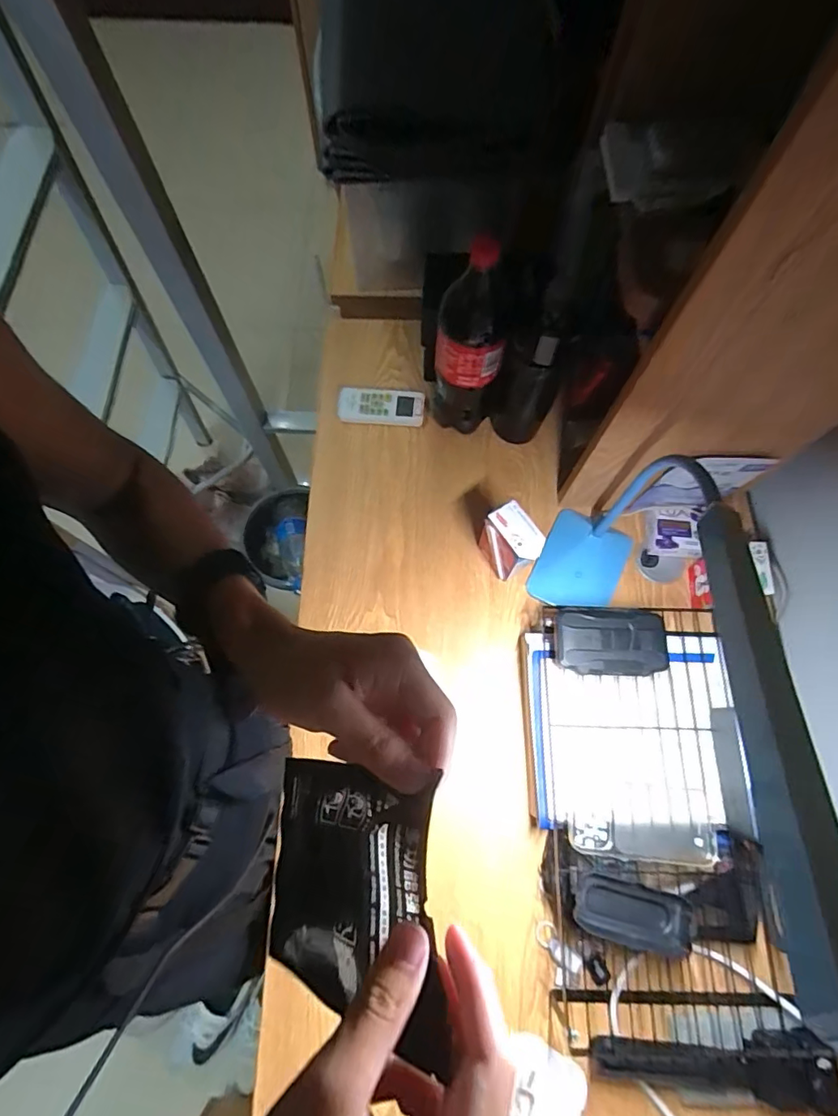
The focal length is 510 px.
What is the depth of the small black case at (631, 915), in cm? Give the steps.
Edges: (573, 900), (692, 934)
Real span ≈ 12.1 cm
Span in pixels = √((692 - 573)² + (934 - 900)²) = 124 px
Depth = focal length × real span / span in pixels = 510 × 12.1 / 124 = 49.8 cm
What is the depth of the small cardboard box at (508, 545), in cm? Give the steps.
Edges: (496, 508), (531, 564)
Real span ≈ 8.6 cm
Span in pixels = √((531 - 496)² + (564 - 508)²) = 66 px
Depth = focal length × real span / span in pixels = 510 × 8.6 / 66 = 66.5 cm
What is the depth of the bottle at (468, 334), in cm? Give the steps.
Edges: (482, 237), (460, 433)
Real span ≈ 25.4 cm
Span in pixels = √((482 - 460)² + (433 - 237)²) = 197 px
Depth = focal length × real span / span in pixels = 510 × 25.4 / 197 = 65.8 cm
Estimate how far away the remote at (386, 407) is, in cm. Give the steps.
Edges: (337, 405), (424, 409)
Real span ≈ 13.3 cm
Span in pixels = √((424 - 337)² + (409 - 405)²) = 87 px
Depth = focal length × real span / span in pixels = 510 × 13.3 / 87 = 78.0 cm
